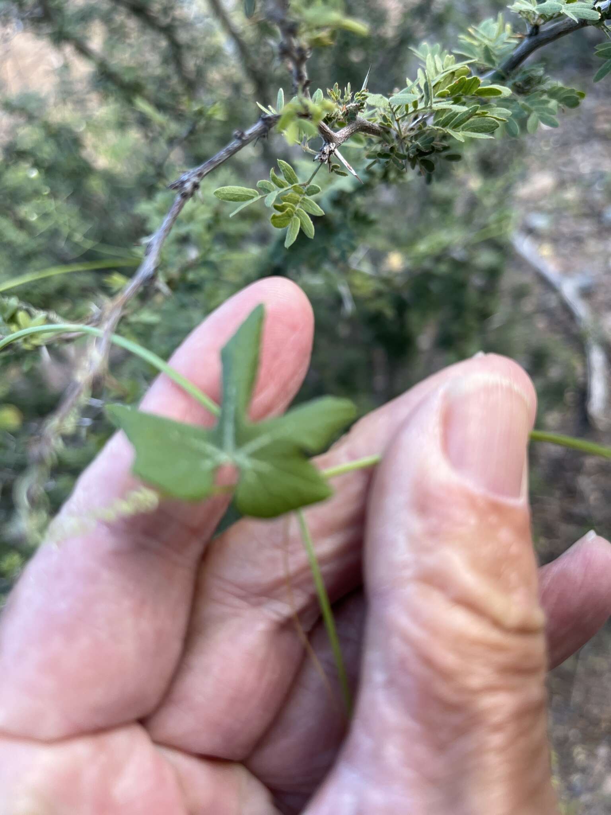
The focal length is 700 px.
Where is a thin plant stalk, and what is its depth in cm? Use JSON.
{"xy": [325, 610], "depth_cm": 10.5}
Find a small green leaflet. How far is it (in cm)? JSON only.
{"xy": [239, 441], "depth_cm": 9.4}
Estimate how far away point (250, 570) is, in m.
0.148
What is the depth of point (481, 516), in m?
0.113
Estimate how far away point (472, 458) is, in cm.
11.7
